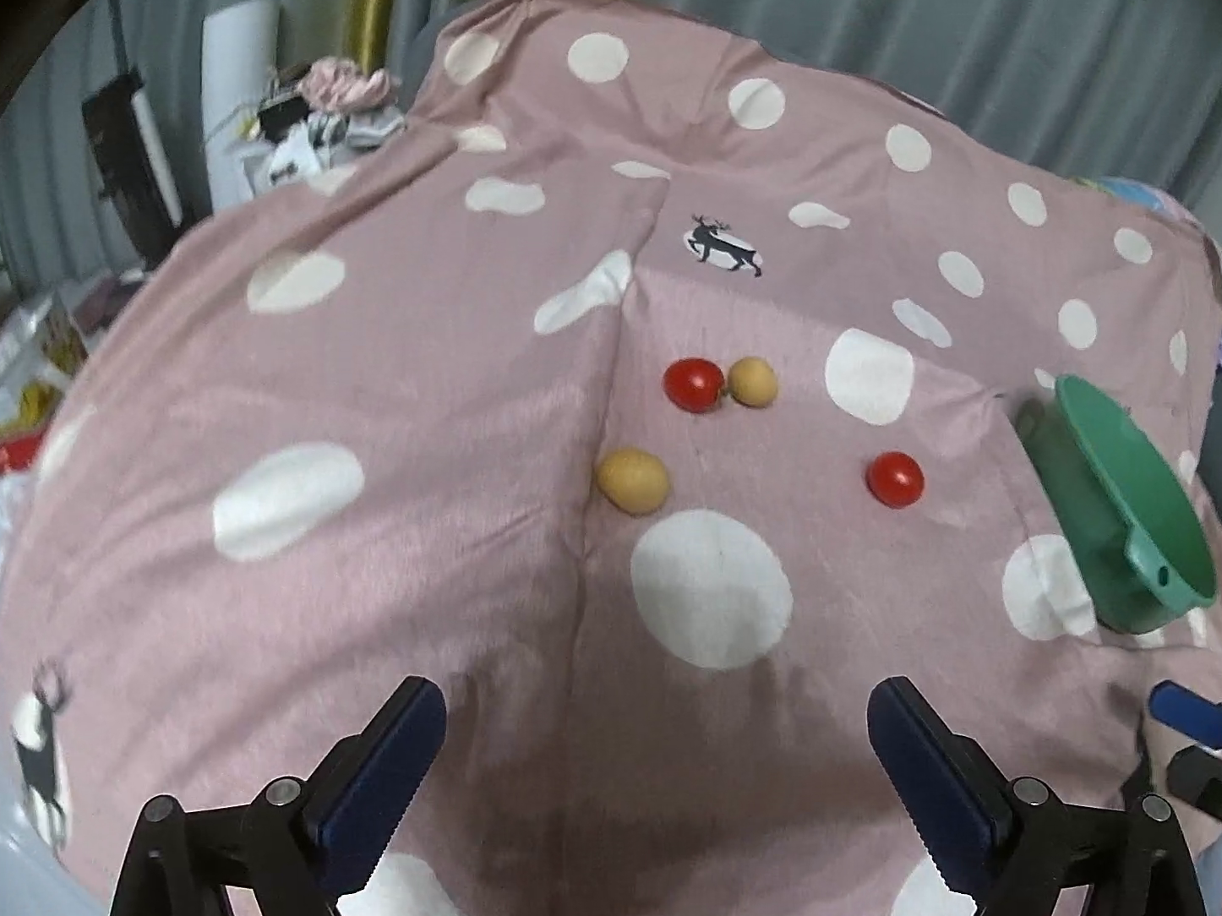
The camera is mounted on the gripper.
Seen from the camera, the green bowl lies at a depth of 8.9 inches.
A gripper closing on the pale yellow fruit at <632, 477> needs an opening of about 1.2 inches.
